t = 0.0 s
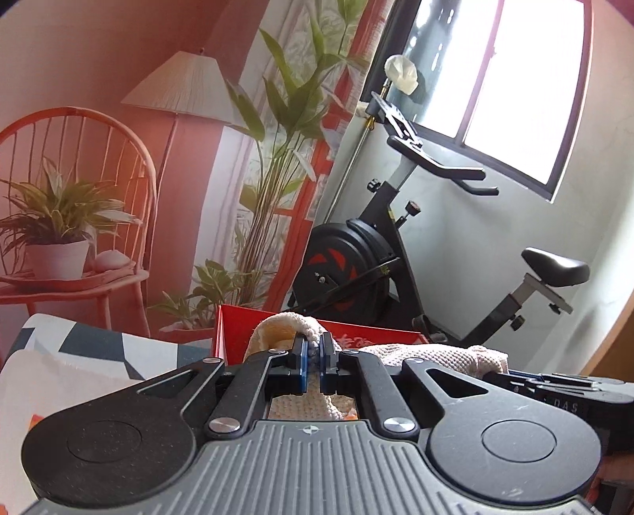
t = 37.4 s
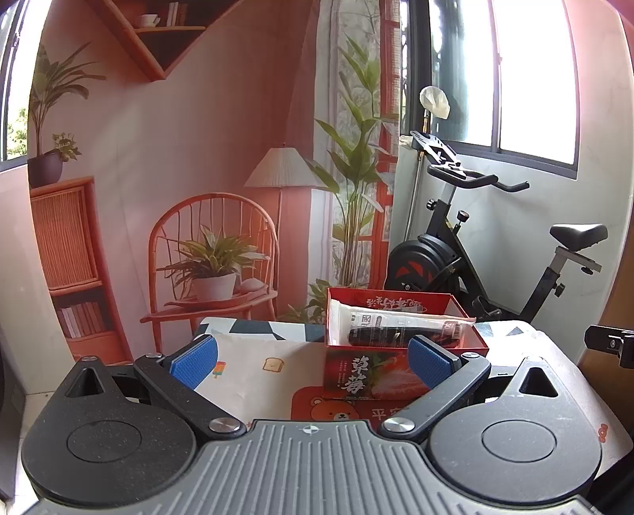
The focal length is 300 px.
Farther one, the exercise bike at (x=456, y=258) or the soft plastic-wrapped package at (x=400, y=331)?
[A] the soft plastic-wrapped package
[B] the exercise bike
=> B
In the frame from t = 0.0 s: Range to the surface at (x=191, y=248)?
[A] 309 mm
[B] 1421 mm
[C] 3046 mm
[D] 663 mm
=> D
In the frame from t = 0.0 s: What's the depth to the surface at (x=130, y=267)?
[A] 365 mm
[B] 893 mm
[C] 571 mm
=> C
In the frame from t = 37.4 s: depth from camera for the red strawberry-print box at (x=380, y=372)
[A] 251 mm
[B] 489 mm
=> B
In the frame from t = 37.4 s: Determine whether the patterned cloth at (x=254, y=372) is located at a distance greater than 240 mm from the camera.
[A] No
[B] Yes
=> B
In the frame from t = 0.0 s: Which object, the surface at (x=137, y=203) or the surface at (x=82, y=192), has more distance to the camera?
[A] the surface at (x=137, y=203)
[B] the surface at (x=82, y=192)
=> A
